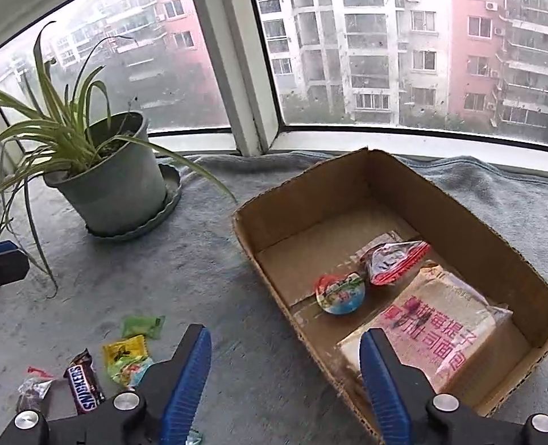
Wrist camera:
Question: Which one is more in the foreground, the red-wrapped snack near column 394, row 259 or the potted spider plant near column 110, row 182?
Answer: the red-wrapped snack

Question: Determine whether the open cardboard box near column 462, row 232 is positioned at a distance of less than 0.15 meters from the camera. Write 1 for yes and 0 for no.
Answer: 0

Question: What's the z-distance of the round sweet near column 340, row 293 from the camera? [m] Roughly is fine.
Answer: 0.28 meters

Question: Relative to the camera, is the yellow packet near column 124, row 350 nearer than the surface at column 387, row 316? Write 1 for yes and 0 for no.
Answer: 0

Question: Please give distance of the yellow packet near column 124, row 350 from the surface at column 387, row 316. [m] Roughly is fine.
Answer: 0.24 meters

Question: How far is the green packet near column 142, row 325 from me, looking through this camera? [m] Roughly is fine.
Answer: 0.32 meters

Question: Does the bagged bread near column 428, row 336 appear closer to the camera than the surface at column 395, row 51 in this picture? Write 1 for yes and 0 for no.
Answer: 1

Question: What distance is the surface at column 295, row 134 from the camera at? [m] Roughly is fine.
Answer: 0.48 meters

